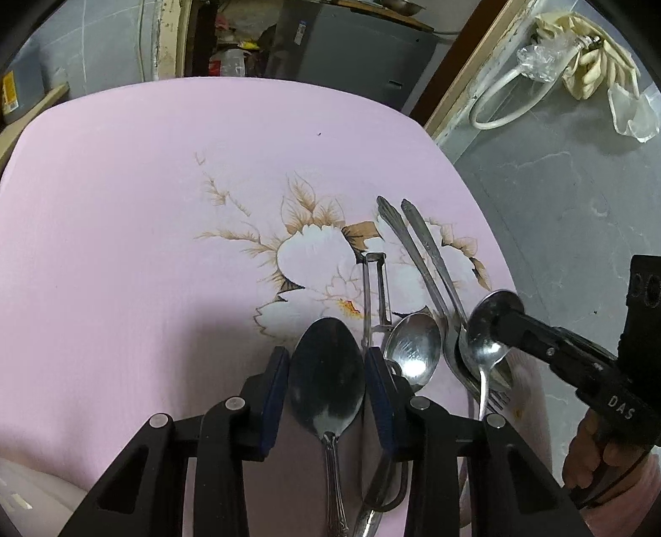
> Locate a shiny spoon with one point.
485,345
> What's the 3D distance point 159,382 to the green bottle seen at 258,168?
There isn't a green bottle in this view.
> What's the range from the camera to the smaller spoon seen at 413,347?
Its depth is about 5.0 inches.
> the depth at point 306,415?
Looks like 3.9 inches.
